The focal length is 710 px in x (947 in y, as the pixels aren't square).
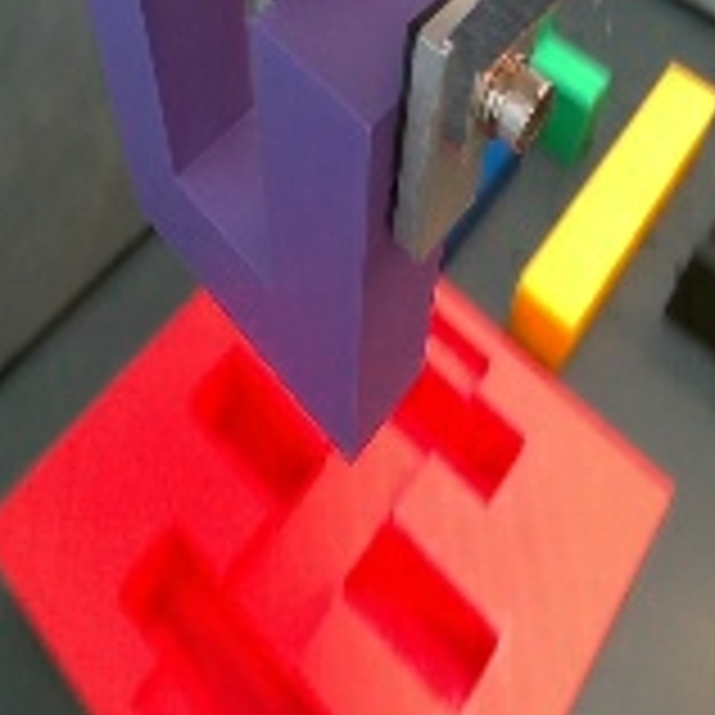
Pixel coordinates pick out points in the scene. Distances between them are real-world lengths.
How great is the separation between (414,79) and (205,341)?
0.868 ft

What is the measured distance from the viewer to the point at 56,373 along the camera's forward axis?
0.413 meters

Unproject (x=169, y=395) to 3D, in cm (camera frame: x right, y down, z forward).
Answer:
(-9.3, 1.4, 35.0)

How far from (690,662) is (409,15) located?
32.5 cm

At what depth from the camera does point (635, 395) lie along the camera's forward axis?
1.407 feet

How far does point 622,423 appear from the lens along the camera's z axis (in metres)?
0.421

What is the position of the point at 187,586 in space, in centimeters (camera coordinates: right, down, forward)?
(-8.5, 8.5, 35.6)

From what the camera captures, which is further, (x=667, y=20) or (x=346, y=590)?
(x=667, y=20)

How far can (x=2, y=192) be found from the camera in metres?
0.397

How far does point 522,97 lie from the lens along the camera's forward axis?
111 mm

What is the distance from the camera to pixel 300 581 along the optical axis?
0.326 m

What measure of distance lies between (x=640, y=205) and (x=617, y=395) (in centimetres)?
9.0

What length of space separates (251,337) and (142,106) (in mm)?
59

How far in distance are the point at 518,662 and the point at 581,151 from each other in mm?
297

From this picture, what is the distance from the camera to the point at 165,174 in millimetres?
203

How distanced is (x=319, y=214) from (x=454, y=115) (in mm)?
38

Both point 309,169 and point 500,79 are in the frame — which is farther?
point 309,169

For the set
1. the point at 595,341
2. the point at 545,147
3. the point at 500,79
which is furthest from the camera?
the point at 545,147

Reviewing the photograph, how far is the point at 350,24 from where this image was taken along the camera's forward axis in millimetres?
128

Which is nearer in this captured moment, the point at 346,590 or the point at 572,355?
the point at 346,590

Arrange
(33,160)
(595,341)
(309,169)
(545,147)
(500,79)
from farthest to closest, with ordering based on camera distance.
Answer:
(545,147) > (595,341) > (33,160) > (309,169) > (500,79)

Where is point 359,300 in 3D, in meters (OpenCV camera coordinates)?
(0.000, -0.009, 0.150)

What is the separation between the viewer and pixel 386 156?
0.416 feet
